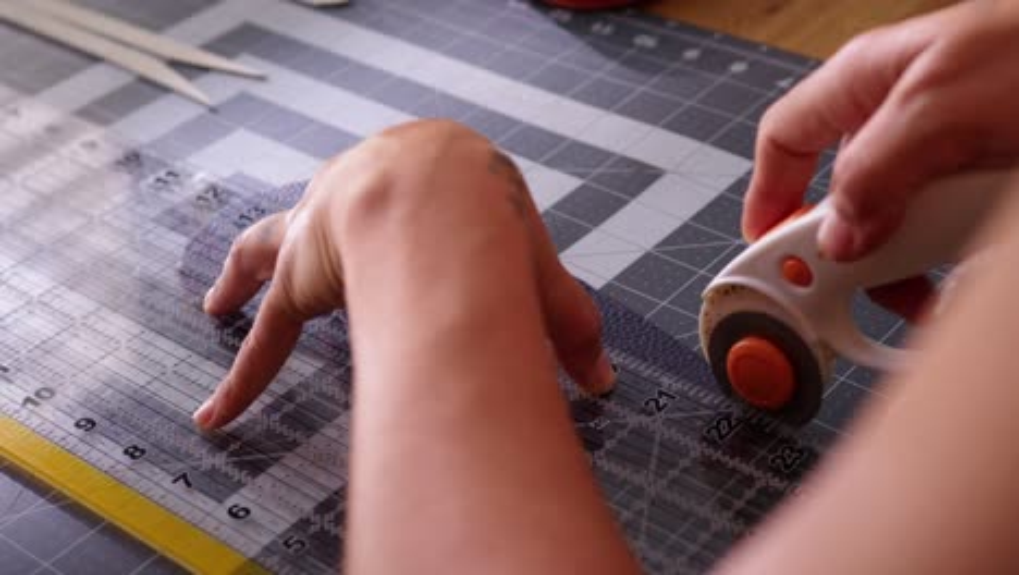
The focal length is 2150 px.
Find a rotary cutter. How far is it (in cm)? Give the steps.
Location: (817, 292)
Opposite edges: (715, 373), (1004, 175)
Span in pixels = √((1004 - 715)² + (373 - 175)²) = 350 px
Physical span ≈ 10.1 cm
Distance from the camera = focal length × physical span / span in pixels = 2150 × 10.1 / 350 = 62.0 cm
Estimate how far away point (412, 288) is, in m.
0.505
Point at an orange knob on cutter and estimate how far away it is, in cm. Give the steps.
Location: (760, 373)
Opposite edges: (734, 345), (787, 401)
Span in pixels = √((787 - 734)² + (401 - 345)²) = 77 px
Physical span ≈ 2.3 cm
Distance from the camera = focal length × physical span / span in pixels = 2150 × 2.3 / 77 = 64.2 cm
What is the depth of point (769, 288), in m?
0.619
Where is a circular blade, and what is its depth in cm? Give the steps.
Location: (776, 329)
Opposite edges: (706, 295), (821, 397)
Span in pixels = √((821 - 706)² + (397 - 295)²) = 154 px
Physical span ≈ 4.5 cm
Distance from the camera = focal length × physical span / span in pixels = 2150 × 4.5 / 154 = 62.8 cm
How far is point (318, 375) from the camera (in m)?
0.683
